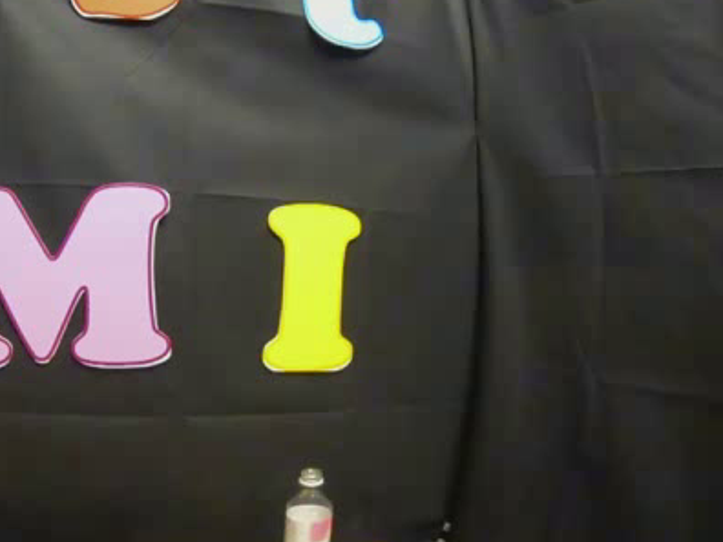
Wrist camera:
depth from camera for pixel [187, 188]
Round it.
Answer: 89 cm
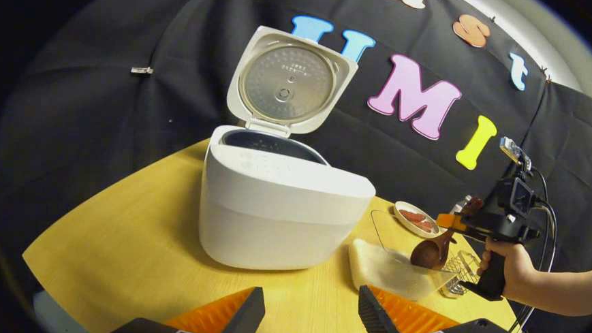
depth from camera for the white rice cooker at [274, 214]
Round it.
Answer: 22 cm
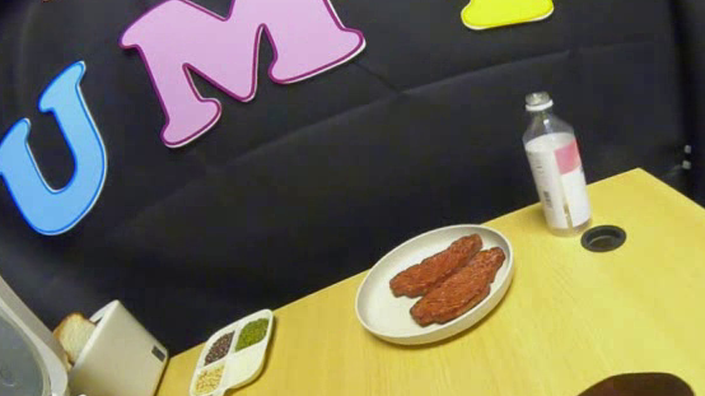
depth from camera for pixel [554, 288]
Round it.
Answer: 37 cm
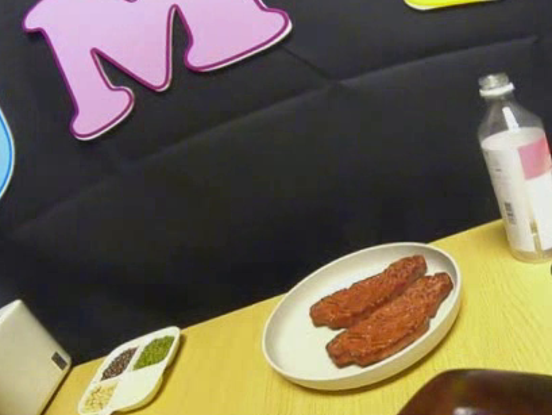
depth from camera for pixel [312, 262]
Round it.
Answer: 65 cm
